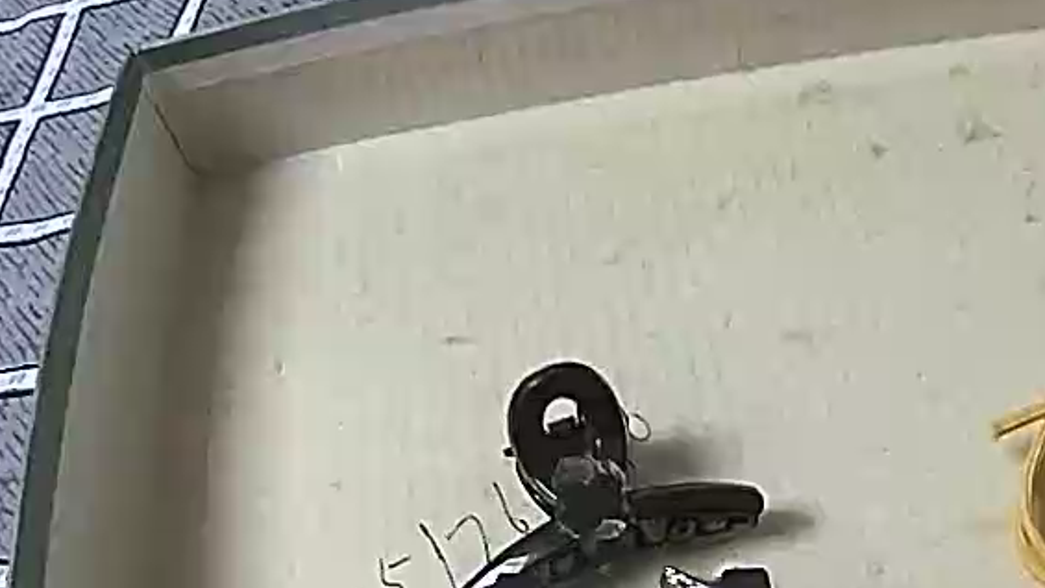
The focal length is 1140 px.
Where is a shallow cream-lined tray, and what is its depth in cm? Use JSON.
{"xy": [833, 196], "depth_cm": 20.5}
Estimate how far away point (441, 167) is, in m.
0.22
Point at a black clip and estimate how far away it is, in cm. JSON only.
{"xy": [566, 422], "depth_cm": 16.0}
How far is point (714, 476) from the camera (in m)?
0.17
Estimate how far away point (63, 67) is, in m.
0.26
